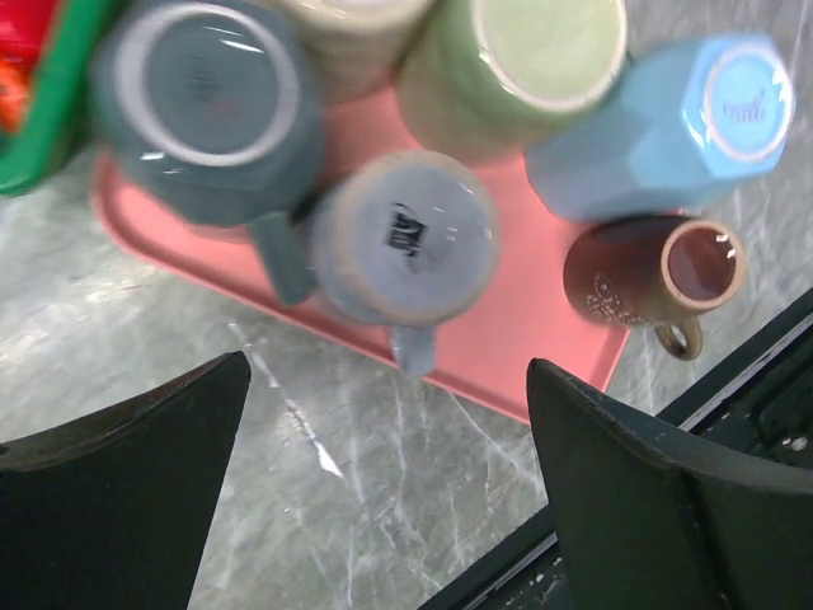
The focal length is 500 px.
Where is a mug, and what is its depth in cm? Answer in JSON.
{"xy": [656, 272], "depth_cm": 23.0}
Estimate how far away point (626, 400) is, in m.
0.339
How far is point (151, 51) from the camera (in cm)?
14.0
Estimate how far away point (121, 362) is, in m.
0.249
